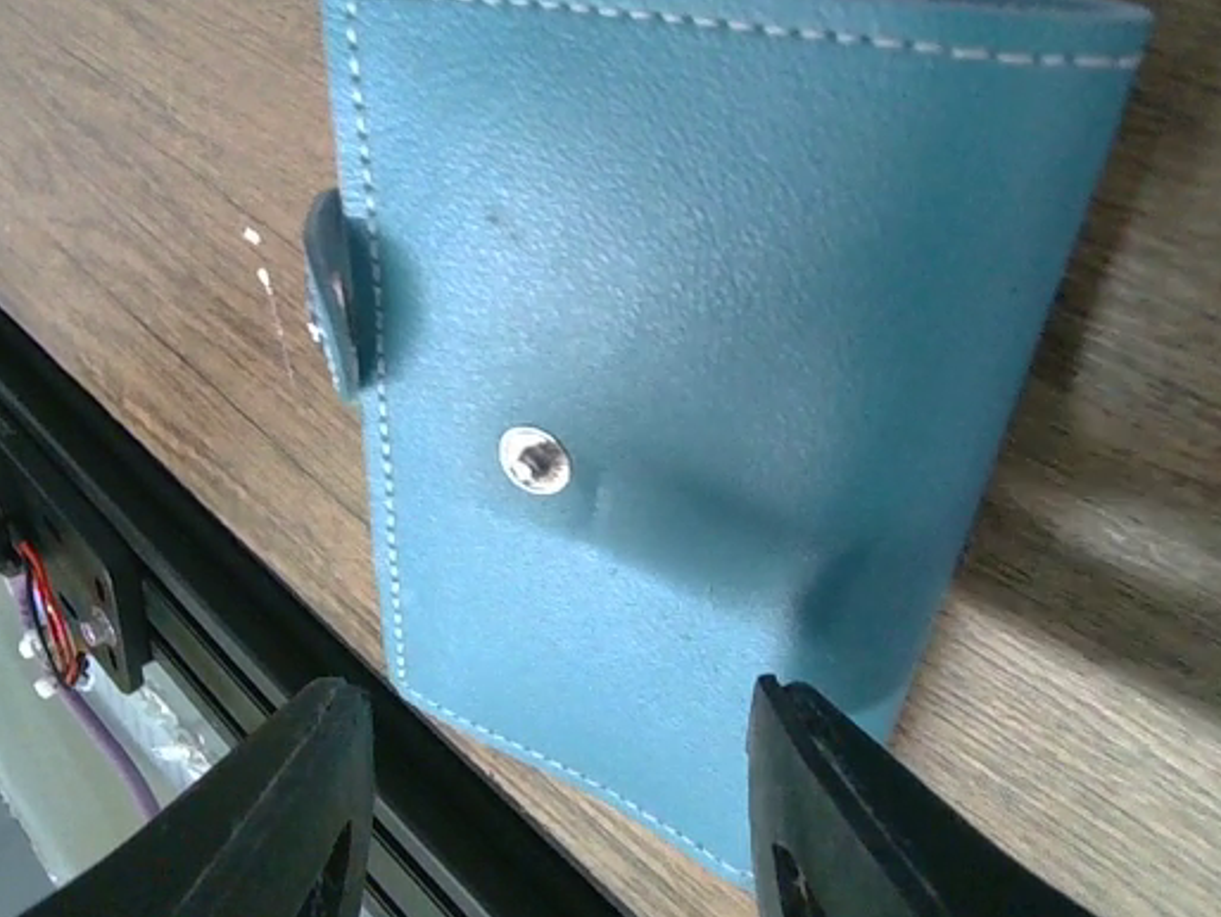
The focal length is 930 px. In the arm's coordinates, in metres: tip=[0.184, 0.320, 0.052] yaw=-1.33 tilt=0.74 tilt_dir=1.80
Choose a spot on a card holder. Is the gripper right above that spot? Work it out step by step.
Card holder: pixel (690, 241)
Going straight down, the gripper lands at: (669, 648)
Gap right in the picture: about 0.003 m
Gap up in the picture: about 0.049 m
Picture right, in the arm's axes = (cos(yaw), sin(yaw)) = (cos(-1.33), sin(-1.33)) = (0.238, -0.971)
Picture up, in the arm's axes = (-sin(yaw), cos(yaw)) = (0.971, 0.238)
Move = gap right * picture right + gap up * picture up = 0.003 * (0.238, -0.971) + 0.049 * (0.971, 0.238) = (0.048, 0.009) m
Goal = tip + move = (0.184, 0.320) + (0.048, 0.009) = (0.232, 0.329) m
Length of the move = sqrt(0.048^2 + 0.009^2) = 0.049 m
Lined up (within 0.02 m)? 0.049 >= 0.02, so no
